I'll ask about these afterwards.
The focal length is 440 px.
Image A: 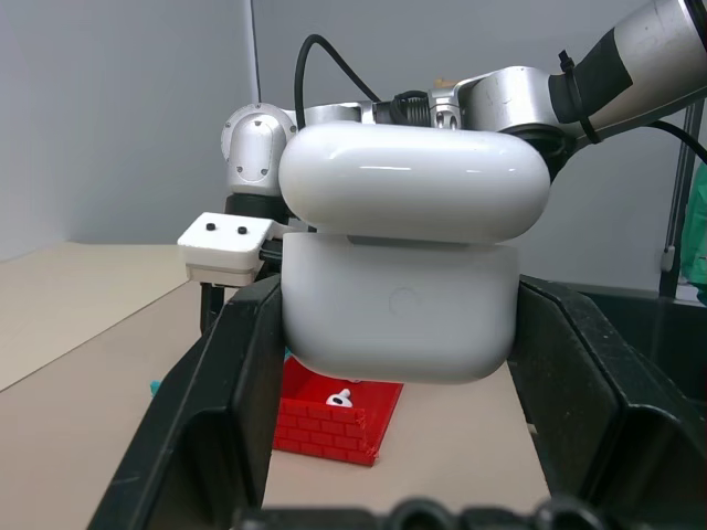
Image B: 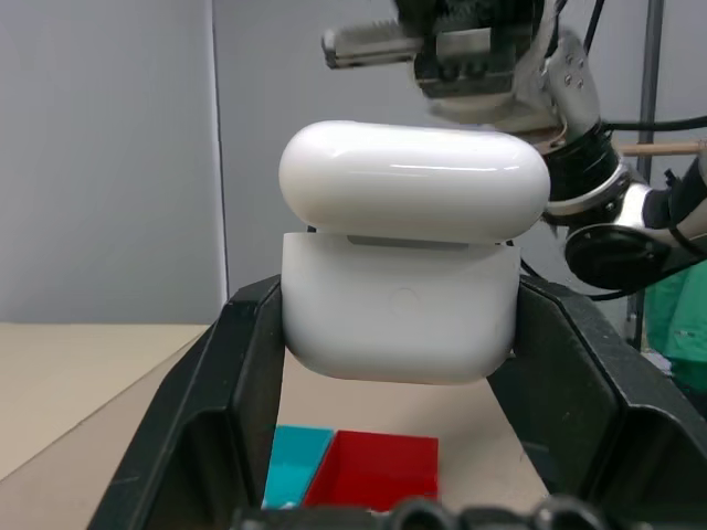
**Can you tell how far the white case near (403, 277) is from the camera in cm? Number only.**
8.7

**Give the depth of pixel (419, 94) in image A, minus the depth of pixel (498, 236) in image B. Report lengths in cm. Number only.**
23.3

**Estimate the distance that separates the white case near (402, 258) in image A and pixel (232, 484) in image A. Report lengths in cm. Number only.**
4.9

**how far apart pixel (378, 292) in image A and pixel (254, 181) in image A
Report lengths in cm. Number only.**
23.7

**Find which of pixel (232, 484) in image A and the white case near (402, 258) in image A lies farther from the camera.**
white case near (402, 258) in image A

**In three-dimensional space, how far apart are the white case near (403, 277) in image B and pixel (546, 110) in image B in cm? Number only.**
21.6

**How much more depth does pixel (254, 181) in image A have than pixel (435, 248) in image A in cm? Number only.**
21.6

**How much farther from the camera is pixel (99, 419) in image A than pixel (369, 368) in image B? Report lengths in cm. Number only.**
20.2

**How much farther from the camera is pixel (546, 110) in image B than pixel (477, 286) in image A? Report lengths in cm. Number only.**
16.7

